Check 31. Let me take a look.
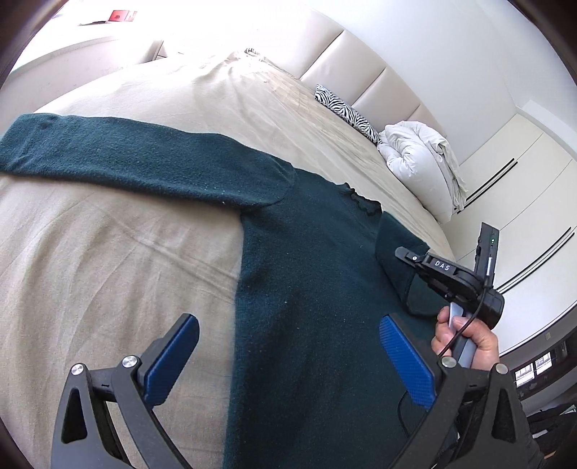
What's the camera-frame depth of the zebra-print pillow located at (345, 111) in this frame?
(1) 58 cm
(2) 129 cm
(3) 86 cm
2

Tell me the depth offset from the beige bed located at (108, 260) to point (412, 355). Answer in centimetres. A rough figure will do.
-5 cm

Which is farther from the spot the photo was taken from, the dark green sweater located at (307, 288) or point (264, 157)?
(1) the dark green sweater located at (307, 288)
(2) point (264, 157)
2

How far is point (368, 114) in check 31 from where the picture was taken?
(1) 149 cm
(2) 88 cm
1

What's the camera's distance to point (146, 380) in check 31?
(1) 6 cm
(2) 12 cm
1

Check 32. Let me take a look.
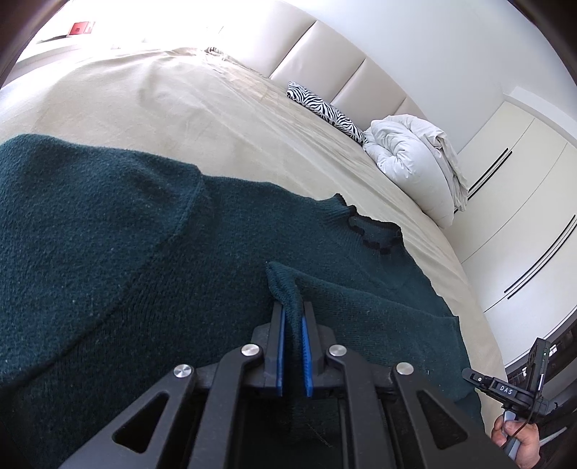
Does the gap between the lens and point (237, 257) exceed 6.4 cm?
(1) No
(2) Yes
2

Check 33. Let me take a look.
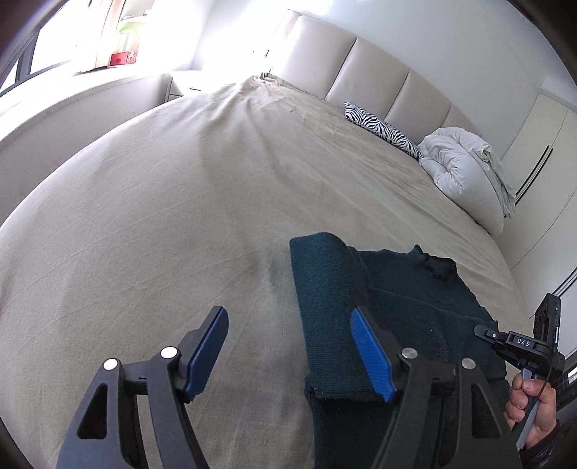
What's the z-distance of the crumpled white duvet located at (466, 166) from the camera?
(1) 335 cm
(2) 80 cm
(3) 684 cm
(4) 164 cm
2

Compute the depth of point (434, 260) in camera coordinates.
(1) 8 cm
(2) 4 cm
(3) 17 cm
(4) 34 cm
4

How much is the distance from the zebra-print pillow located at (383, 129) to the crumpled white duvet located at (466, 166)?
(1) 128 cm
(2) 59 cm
2

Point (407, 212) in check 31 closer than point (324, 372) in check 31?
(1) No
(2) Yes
1

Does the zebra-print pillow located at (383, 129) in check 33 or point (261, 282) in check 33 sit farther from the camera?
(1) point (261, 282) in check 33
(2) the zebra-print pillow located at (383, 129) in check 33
2

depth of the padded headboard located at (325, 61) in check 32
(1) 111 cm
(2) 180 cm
1

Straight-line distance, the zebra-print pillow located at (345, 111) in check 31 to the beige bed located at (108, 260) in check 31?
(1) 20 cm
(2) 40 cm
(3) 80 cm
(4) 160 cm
4

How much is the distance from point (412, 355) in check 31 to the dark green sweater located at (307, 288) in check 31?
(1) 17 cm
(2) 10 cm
1

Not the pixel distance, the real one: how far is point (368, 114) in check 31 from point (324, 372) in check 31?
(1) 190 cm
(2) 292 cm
1

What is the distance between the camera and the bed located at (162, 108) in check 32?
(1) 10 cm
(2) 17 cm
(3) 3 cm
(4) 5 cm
2

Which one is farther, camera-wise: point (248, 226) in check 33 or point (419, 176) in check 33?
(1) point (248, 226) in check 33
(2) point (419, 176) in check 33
2

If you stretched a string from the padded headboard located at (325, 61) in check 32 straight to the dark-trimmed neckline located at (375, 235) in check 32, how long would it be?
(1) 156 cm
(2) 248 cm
1

